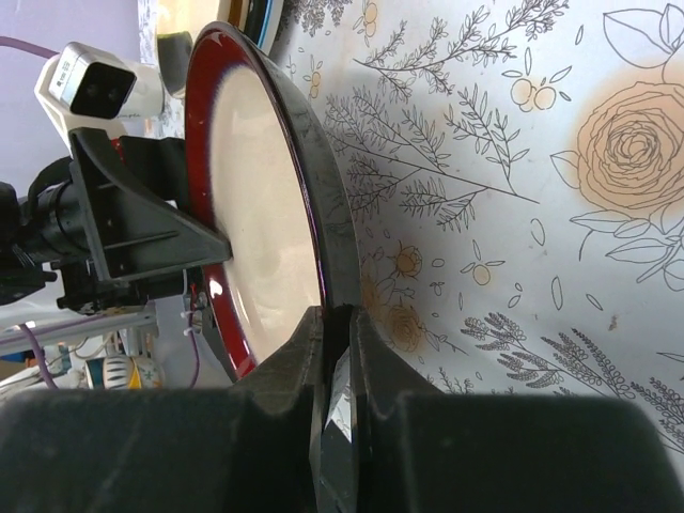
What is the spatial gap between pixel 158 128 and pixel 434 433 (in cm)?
68.9

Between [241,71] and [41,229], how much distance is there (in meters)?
0.22

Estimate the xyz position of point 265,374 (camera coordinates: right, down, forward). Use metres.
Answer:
(-0.016, 0.023, 0.085)

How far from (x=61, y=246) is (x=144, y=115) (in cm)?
33.4

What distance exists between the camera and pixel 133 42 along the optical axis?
67.5 centimetres

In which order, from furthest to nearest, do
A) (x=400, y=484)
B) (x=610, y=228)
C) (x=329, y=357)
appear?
1. (x=610, y=228)
2. (x=329, y=357)
3. (x=400, y=484)

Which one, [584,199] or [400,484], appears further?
[584,199]

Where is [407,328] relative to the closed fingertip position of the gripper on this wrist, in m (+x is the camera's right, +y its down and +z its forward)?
(0.038, 0.018, 0.084)

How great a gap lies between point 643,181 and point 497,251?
6.0cm

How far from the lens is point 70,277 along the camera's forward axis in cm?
47.0

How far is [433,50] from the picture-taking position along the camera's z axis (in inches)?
7.54

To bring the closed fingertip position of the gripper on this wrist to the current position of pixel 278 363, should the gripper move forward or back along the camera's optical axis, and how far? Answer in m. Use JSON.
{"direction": "back", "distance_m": 0.059}

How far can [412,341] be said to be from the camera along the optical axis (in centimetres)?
23.2

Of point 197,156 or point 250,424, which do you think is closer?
point 250,424

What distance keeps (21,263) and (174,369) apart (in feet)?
1.65

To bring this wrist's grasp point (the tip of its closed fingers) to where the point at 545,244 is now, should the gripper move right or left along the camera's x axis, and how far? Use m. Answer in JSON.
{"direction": "right", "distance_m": 0.080}

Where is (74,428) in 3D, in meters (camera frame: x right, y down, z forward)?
(-0.020, 0.013, 0.032)

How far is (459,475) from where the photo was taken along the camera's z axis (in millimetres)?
29

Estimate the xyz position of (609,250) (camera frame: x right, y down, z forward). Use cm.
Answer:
(9.2, -0.4, 14.3)

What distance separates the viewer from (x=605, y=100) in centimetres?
13.7

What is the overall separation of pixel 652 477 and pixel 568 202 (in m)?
0.14

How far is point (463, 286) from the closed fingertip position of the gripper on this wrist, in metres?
0.08

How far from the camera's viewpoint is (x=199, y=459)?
0.099 ft

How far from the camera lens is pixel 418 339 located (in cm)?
22.8

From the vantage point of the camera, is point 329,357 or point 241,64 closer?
point 329,357

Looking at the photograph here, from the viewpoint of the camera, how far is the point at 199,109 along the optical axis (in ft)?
0.79

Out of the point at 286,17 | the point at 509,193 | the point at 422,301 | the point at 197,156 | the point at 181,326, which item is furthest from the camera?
the point at 181,326
